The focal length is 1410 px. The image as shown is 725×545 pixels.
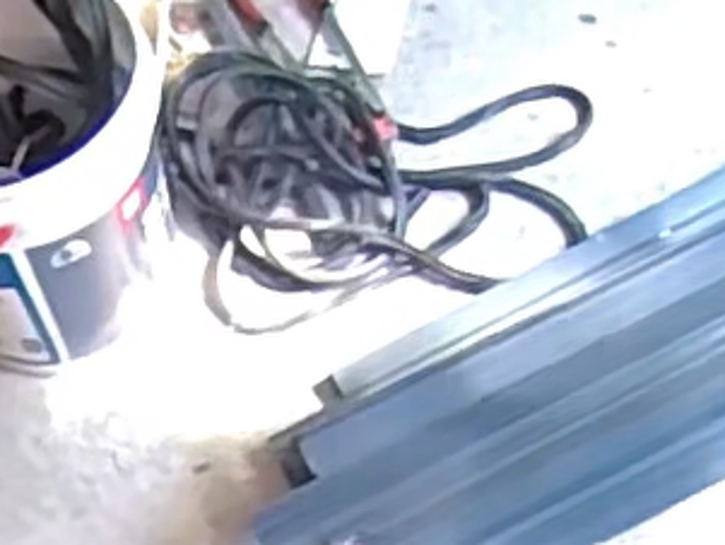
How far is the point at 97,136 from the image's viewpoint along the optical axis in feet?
4.313

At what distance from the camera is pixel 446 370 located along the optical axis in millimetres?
1495

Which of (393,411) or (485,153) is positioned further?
(485,153)

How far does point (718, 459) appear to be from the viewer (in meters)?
1.525

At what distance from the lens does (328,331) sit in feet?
5.431

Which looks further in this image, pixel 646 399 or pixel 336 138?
pixel 336 138

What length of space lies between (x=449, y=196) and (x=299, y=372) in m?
0.292

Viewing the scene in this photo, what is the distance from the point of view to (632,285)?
154.6 centimetres

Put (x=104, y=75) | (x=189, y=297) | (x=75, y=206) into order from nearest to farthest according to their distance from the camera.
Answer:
(x=75, y=206) → (x=104, y=75) → (x=189, y=297)

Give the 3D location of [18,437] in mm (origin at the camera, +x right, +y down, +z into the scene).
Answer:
(-379, 180, 1578)

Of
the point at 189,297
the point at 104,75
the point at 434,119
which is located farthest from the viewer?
the point at 434,119

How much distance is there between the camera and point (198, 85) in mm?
1798

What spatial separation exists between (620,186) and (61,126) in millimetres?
673

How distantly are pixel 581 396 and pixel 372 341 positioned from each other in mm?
299

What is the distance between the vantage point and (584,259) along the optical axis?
5.401ft

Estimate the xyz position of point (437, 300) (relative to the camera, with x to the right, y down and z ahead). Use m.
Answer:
(0.088, 0.032, 1.670)

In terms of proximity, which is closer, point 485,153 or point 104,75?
point 104,75

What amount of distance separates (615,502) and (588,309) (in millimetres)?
202

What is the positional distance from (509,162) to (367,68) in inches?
10.80

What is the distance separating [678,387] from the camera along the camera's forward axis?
4.904 feet

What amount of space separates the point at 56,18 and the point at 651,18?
82.4cm

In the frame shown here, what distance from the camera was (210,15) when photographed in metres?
1.889

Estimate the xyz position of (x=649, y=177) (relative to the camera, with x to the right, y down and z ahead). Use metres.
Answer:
(0.353, -0.117, 1.730)
